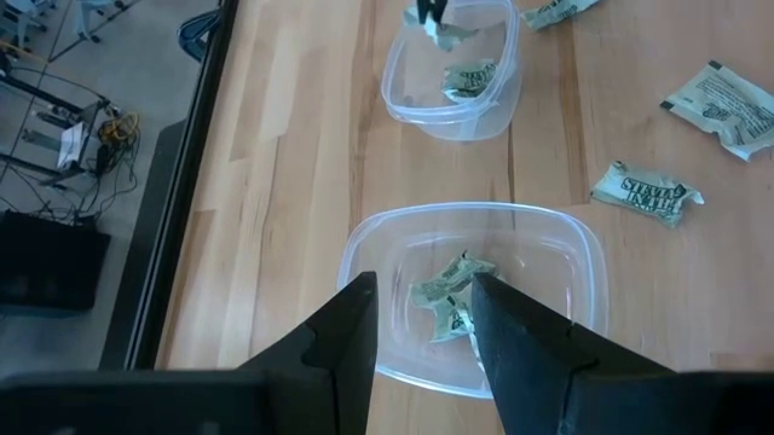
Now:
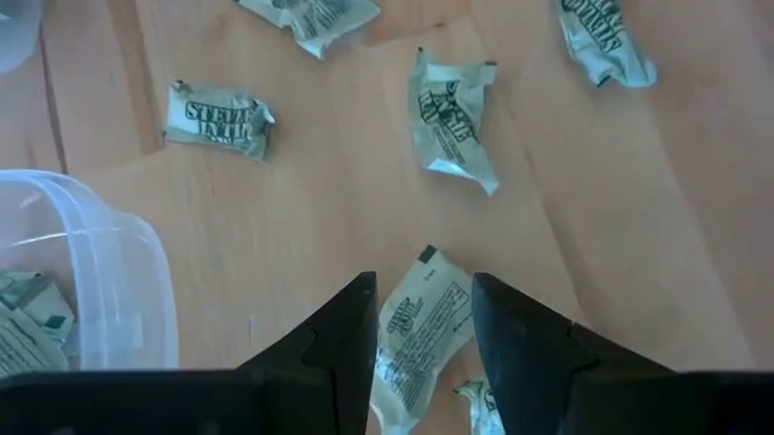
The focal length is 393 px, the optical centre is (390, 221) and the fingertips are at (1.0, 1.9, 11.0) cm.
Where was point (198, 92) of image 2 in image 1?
[633, 171]
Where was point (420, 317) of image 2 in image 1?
out of view
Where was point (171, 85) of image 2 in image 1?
[612, 164]
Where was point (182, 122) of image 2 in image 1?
[614, 190]
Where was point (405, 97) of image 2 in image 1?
out of view
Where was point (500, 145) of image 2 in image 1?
out of view
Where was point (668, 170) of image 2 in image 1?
out of view
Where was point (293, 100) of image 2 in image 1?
[712, 189]
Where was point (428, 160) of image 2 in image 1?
out of view
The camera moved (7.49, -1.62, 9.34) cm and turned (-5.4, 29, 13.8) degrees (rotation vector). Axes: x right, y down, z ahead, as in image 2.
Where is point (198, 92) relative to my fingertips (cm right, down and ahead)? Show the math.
Match in image 1: (633, 171)
Lens distortion: small
Corrected for the turn = (633, 171) rotated by (5.4, -29, -13.8) degrees = (393, 115)
Disparity in x = 393 − 198 = 195 px
Pixels from centre = 393 − 390 = 3 px
Depth = (focal length × move right − pixels from centre × move ahead) ÷ disparity = (393 × 7.49 − 3 × 9.34) ÷ 195 = (2943.57 − 28.02) ÷ 195 = 2915.55 ÷ 195 = 15.0 cm
Right of the camera = (x − centre x) × depth ÷ focal length = (198 − 390) × 15.0 ÷ 393 = -7.3 cm
Down from the camera = (y − centre y) × depth ÷ focal length = (92 − 221) × 15.0 ÷ 393 = -4.9 cm
From the fingertips = (right, down, depth) − fingertips = (-7.3, -4.9, 15.0) − (1.0, 1.9, 11.0) = (-8.3, -6.8, 4.0) cm
Between the fingers? no
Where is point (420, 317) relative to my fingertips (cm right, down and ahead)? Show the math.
Match in image 1: out of view, so can't triangulate
Depth ≈ 12.9 cm
Right of the camera = (x − centre x) × depth ÷ focal length = (420 − 390) × 12.9 ÷ 393 = 1.0 cm
Down from the camera = (y − centre y) × depth ÷ focal length = (317 − 221) × 12.9 ÷ 393 = 3.2 cm
From the fingertips = (right, down, depth) − fingertips = (1.0, 3.2, 12.9) − (1.0, 1.9, 11.0) = (0.0, 1.3, 1.9) cm
Between the fingers? no
